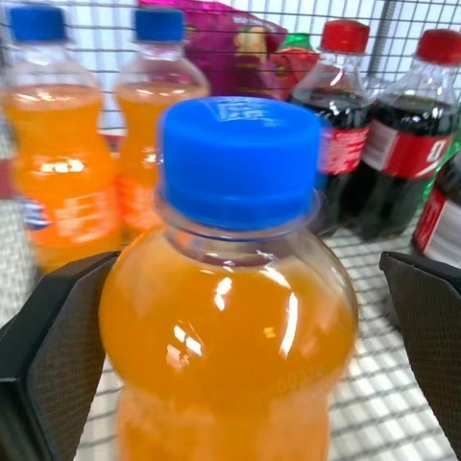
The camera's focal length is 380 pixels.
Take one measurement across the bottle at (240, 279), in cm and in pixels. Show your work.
True span: about 5.4 cm
Opposite edges: (108, 279), (349, 279)
Span in the image = 349 - 108 = 241 px
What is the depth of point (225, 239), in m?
0.067
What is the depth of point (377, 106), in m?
0.276
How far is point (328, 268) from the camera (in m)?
0.082
